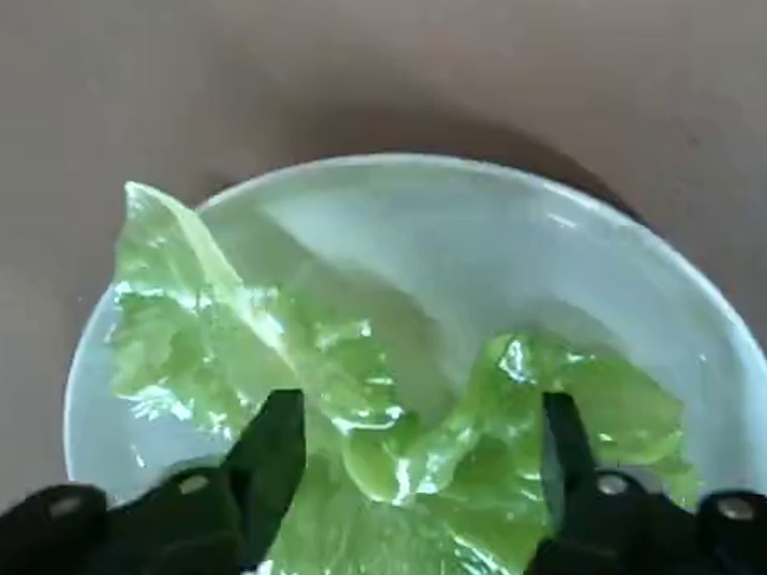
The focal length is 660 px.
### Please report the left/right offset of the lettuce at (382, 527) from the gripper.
12 mm to the left

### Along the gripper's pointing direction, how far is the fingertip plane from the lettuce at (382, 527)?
10 mm

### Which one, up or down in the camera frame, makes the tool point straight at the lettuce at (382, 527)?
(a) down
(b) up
a

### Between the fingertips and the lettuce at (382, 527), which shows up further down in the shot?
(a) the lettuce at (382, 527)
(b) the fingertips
a

